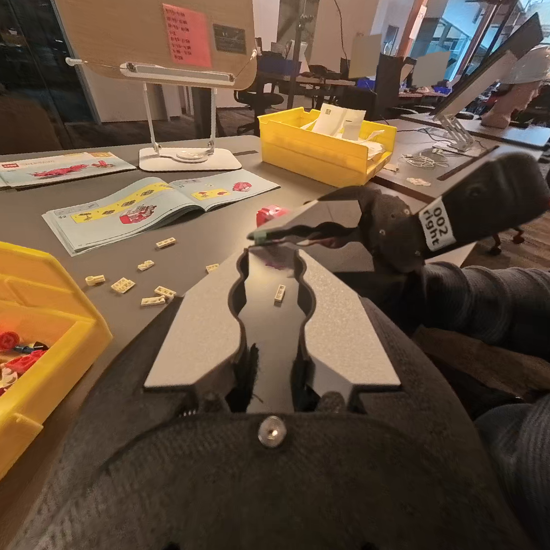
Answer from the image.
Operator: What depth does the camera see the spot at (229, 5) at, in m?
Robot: Estimated at 0.456 m.
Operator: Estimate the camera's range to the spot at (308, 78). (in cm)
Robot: Roughly 219.2 cm.
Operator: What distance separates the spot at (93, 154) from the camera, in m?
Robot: Somewhere near 0.511 m.
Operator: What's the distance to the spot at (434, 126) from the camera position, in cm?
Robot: 137.6 cm from the camera.
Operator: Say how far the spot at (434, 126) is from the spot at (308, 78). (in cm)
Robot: Just about 142.7 cm.
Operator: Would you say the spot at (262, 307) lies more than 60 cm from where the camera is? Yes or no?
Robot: No.
